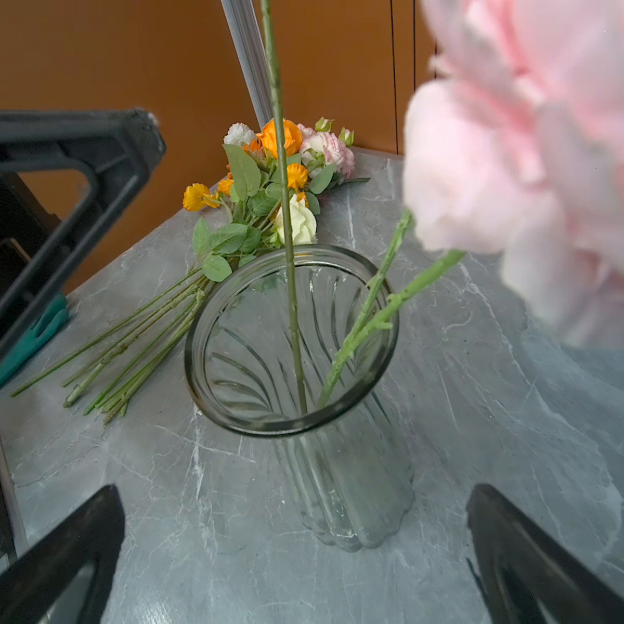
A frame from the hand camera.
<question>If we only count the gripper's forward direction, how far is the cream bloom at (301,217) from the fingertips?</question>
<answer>43.3 cm</answer>
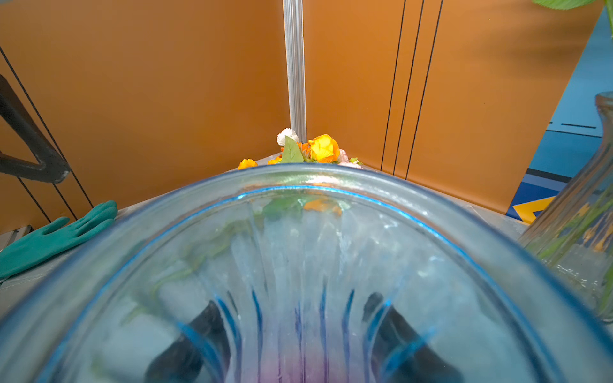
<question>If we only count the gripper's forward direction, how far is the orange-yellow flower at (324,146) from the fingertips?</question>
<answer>38.5 cm</answer>
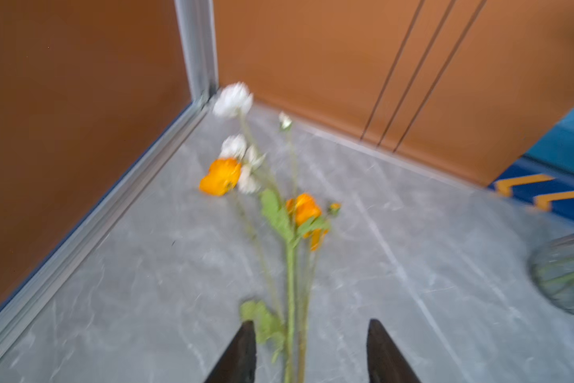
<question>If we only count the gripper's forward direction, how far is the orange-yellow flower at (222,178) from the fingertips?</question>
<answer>27.8 cm</answer>
